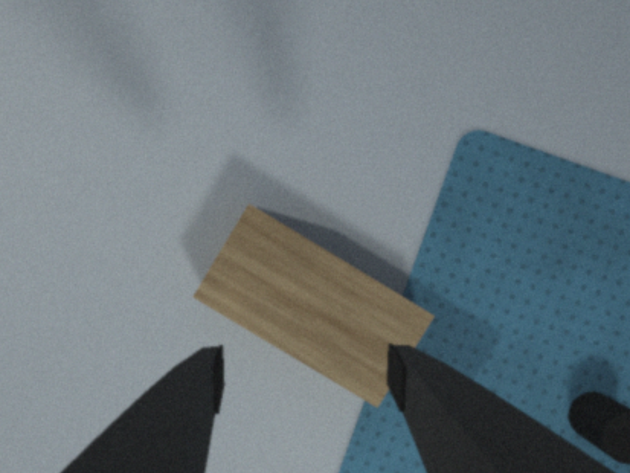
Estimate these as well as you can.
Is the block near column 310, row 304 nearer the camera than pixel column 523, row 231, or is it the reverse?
Pretty sure it's the block near column 310, row 304.
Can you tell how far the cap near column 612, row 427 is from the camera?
I'd estimate 24.7cm.
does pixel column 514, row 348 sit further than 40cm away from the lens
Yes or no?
No.
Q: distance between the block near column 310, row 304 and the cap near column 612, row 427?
roughly 16.5cm
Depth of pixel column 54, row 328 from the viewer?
Roughly 24.9cm from the viewpoint.
